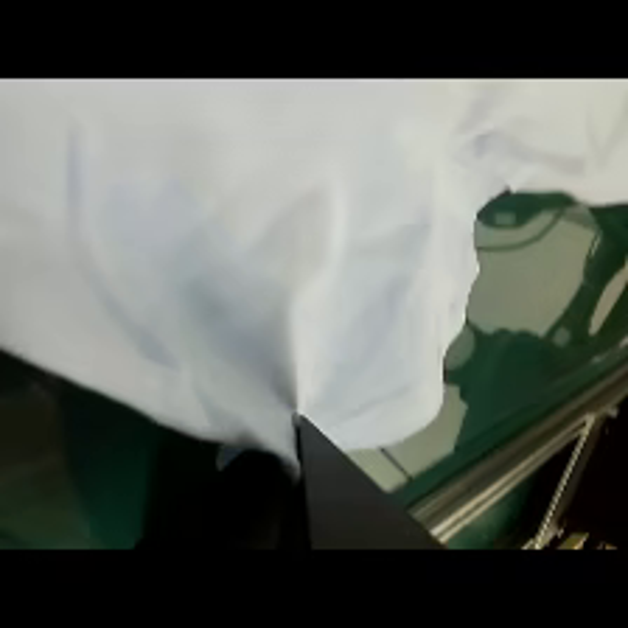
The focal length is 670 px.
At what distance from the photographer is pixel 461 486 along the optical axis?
39.6 cm
